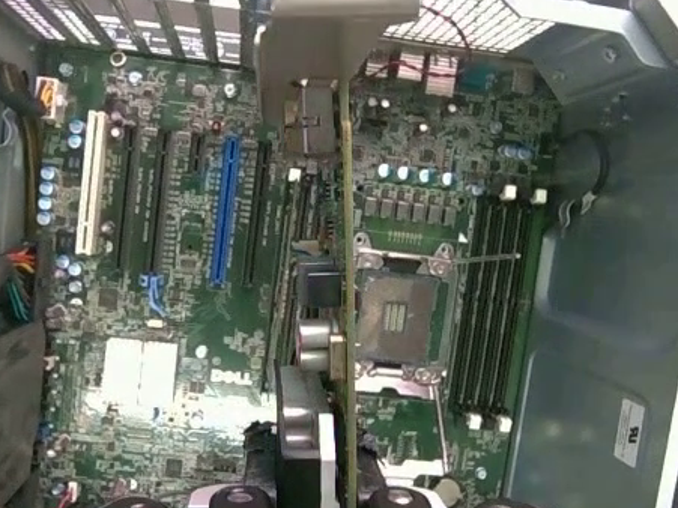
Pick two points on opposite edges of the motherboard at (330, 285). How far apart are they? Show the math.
Real size: about 30.9 cm
Edge pixels: (42, 274), (530, 294)
Size in pixels = sqrt((530 - 42)^2 + (294 - 274)^2) = 488 px
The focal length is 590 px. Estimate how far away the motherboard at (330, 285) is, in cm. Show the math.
Depth = focal length * real size / size in pixels = 590 * 30.9 / 488 = 37.4 cm
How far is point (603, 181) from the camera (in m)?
0.324
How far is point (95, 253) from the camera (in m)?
0.364
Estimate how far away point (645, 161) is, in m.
0.285
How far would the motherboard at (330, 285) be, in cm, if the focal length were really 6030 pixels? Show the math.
Depth = focal length * real size / size in pixels = 6030 * 30.9 / 488 = 381.8 cm
